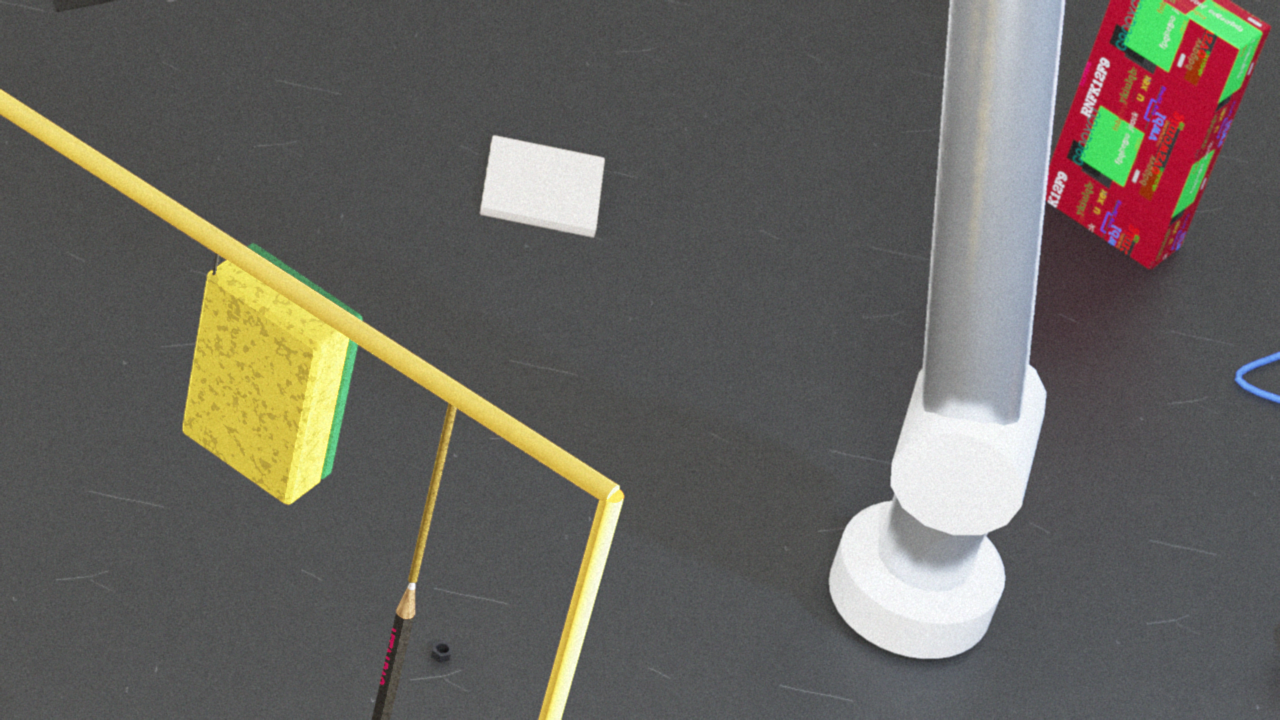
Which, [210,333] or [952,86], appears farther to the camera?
[952,86]

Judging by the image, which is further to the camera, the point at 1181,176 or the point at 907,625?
the point at 1181,176

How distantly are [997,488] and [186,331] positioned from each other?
459 millimetres

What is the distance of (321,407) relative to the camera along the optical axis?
1268mm

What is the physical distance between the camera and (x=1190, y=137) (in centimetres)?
199.0

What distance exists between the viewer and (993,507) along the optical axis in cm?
169.9

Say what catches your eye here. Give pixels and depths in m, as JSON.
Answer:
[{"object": "nut", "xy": [443, 647], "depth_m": 1.708}, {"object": "sponge", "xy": [268, 381], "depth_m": 1.263}]

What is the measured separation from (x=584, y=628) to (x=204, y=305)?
0.617 ft

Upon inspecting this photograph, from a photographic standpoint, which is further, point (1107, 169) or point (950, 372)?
point (1107, 169)

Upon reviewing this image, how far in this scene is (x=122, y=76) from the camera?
1991mm

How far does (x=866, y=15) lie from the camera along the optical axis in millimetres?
2189

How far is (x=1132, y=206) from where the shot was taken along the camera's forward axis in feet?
6.696

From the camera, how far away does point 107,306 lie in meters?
1.844

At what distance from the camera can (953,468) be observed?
168.9 cm

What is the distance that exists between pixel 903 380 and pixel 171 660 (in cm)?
48.5

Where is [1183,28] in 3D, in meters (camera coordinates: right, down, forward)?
(0.315, -0.192, 1.960)

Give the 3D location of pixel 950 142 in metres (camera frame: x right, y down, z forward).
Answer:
(0.146, -0.102, 1.590)

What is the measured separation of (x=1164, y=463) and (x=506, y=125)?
0.441 meters
